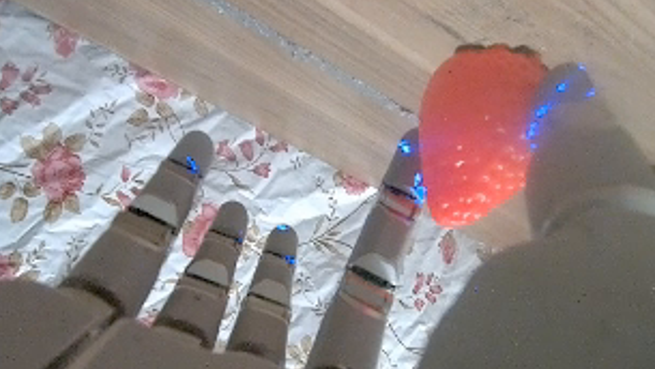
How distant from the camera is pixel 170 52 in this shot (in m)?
0.49

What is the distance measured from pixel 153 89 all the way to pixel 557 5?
46.8 centimetres

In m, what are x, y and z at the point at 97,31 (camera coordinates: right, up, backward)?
(-0.242, 0.146, -0.510)

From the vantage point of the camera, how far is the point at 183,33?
0.43 meters

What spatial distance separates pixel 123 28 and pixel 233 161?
0.20 metres

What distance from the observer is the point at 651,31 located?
0.23 m

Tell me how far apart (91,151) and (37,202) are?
8.0 centimetres

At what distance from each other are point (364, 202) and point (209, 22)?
356mm

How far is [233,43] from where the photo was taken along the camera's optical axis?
411mm

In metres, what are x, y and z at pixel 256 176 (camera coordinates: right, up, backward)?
(-0.094, 0.007, -0.624)

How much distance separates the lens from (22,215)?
52.2 cm

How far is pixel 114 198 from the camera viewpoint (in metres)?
0.56

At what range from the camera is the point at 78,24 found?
51.2 centimetres

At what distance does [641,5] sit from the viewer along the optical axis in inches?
8.64

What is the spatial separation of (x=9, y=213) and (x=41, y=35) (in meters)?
0.19

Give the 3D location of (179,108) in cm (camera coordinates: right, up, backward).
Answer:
(-18.3, 8.4, -59.2)

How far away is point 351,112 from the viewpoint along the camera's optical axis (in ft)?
1.50

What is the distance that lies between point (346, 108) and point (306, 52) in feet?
0.28
